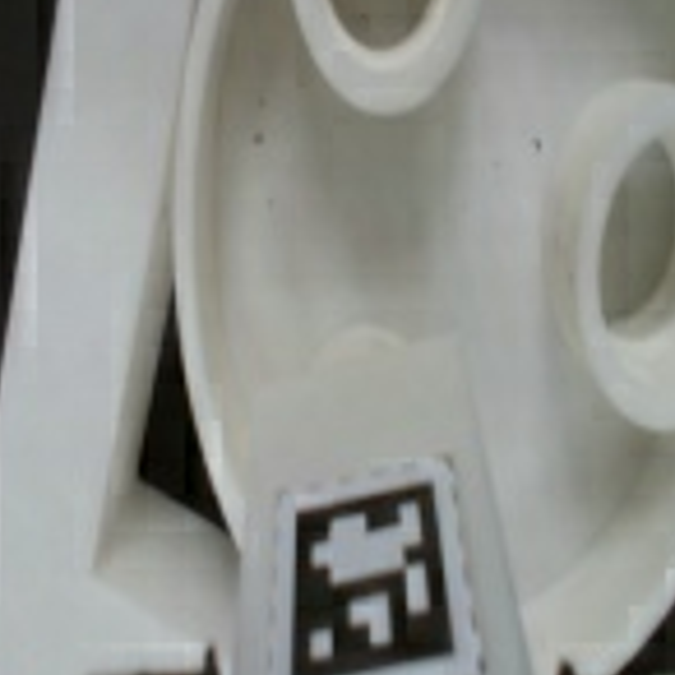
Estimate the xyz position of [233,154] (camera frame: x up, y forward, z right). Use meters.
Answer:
(0.020, 0.139, -0.020)

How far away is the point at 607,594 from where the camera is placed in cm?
13.8

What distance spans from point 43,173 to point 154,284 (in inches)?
0.83

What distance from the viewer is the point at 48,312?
4.89 inches

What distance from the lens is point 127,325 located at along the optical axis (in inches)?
4.90

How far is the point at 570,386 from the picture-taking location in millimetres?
146

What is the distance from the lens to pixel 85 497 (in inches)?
5.04

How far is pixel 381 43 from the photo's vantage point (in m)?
0.14

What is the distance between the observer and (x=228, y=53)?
13.5 centimetres

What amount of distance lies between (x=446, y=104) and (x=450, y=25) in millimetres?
21

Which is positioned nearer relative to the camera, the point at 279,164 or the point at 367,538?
the point at 367,538

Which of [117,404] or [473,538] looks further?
[117,404]

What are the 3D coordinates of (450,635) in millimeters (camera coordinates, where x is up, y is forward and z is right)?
(-18, 77, 12)

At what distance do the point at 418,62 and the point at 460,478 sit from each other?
0.149ft

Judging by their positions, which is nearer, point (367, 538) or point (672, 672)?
point (367, 538)

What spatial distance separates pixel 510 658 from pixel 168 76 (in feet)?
0.25

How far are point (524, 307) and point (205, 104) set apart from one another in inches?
2.58

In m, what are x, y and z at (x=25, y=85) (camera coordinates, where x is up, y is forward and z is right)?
(0.028, 0.148, -0.063)

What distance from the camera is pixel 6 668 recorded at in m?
0.13

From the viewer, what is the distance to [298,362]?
0.14 meters

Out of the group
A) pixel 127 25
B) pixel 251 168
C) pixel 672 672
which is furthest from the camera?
pixel 672 672

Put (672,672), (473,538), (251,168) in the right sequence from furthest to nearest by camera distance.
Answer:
1. (672,672)
2. (251,168)
3. (473,538)

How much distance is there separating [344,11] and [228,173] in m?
0.03
